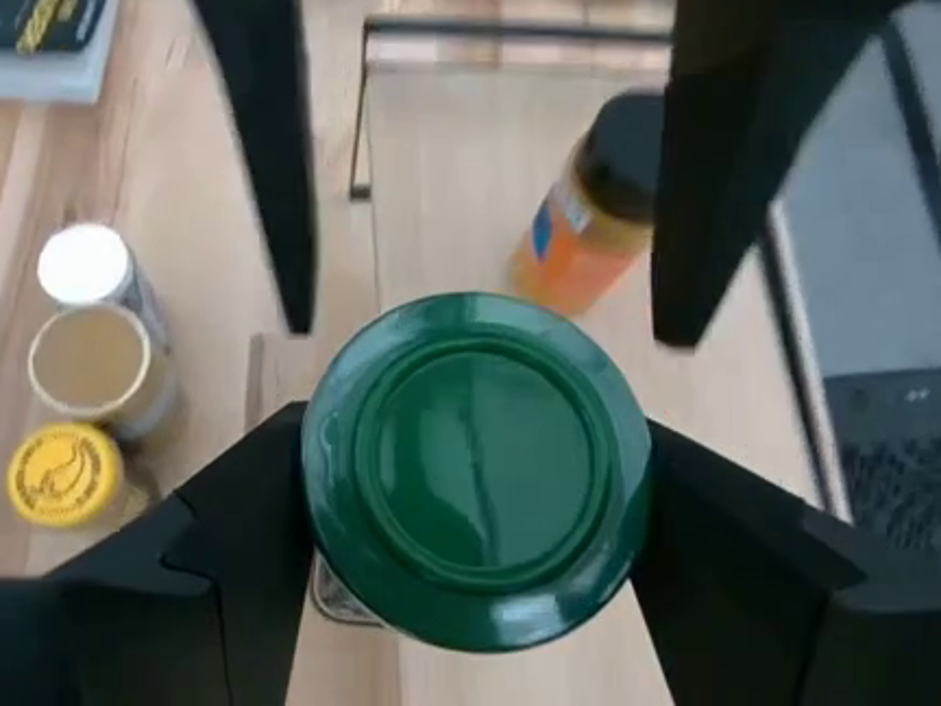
Operator: Which way, left or right, is the correct direction to pan the camera to centre the black lid at (619, 157)?
Robot: Right
Operator: If someone accidentally deleted half the image and the black lid at (619, 157) vanished, which half went, right or left?
Robot: Right
Operator: If detections are sorted by top-left-origin y in ascending order, which comes first, the black lid at (619, 157) or the green lid at (478, 436)?
Robot: The black lid
